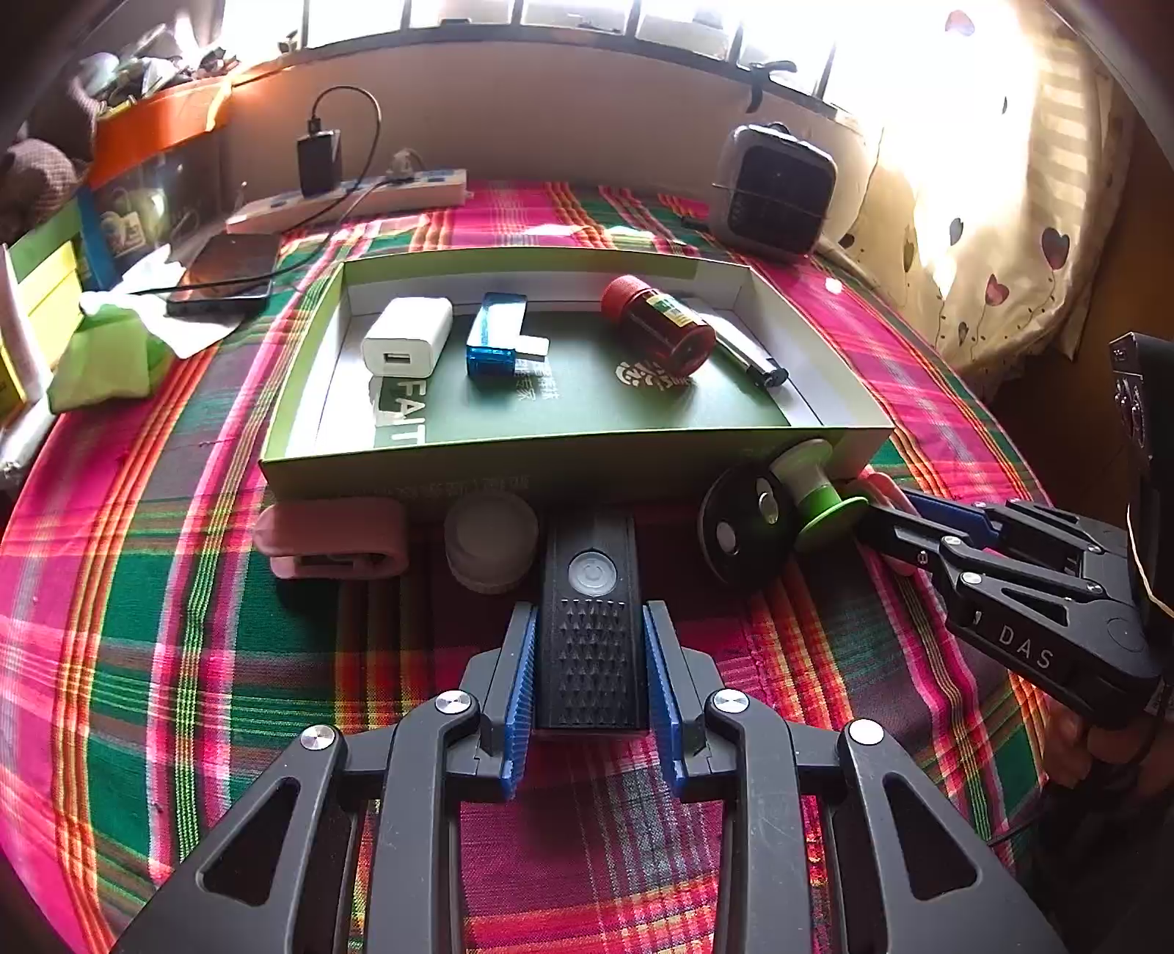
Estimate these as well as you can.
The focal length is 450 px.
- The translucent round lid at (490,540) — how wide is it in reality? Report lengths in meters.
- 0.027m
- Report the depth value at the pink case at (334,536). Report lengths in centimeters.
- 11.2cm
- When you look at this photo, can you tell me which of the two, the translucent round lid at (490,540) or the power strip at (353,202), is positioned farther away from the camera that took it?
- the power strip
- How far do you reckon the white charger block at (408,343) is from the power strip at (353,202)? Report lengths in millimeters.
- 300mm
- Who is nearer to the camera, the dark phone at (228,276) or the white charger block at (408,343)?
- the white charger block
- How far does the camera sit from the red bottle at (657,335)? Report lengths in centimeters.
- 19.3cm
